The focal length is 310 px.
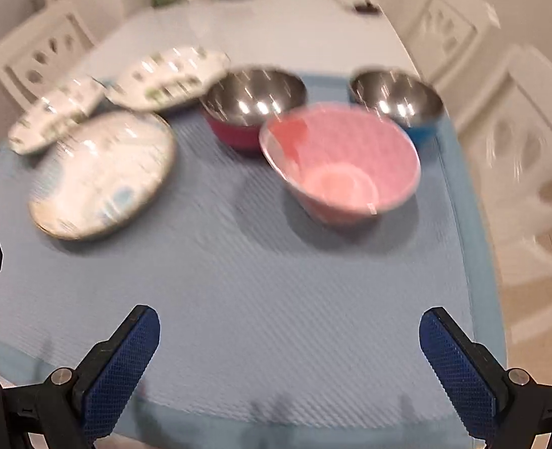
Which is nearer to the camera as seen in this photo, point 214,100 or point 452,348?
point 452,348

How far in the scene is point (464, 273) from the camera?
25.0 centimetres

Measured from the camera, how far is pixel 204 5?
29.19 inches

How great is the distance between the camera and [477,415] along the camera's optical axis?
59 mm

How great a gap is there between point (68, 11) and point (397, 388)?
1.068 m

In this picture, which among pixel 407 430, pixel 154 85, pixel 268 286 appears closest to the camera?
pixel 407 430

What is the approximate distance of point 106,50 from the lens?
23.30 inches

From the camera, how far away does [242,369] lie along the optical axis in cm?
21.6

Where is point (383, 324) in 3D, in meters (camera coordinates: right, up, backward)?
(0.085, -0.080, -0.231)

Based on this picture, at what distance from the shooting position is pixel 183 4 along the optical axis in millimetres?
767

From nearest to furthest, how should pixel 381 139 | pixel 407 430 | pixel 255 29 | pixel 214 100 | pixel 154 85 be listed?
pixel 407 430 < pixel 381 139 < pixel 214 100 < pixel 154 85 < pixel 255 29

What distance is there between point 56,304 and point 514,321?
19.85 inches

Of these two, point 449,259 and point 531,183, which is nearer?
point 449,259

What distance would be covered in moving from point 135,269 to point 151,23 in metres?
0.750

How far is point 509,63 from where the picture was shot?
317 millimetres

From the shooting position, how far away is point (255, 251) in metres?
0.274

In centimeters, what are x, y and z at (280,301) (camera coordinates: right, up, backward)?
(0.4, -6.2, -24.7)

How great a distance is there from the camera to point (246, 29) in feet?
1.954

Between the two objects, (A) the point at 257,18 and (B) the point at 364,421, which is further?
(A) the point at 257,18

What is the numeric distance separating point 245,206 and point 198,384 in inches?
6.63

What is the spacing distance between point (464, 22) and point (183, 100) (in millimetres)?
595

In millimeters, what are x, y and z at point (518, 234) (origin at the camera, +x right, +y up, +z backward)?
(309, -14, -310)

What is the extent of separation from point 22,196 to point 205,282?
306 millimetres
